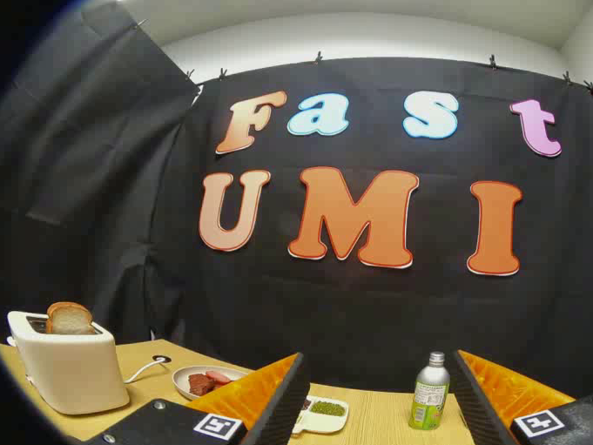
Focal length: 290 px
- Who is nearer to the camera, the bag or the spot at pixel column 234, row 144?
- I don't see the bag anywhere in the frame.
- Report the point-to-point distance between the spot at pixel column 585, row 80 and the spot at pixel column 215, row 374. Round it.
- Approximately 1.95 meters
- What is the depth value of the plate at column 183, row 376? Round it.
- Approximately 0.55 meters
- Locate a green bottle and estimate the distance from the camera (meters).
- column 430, row 392, 0.37 meters
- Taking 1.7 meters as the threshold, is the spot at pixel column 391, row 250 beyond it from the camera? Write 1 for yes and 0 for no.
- 0
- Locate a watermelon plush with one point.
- This image doesn't seem to have a watermelon plush in it.
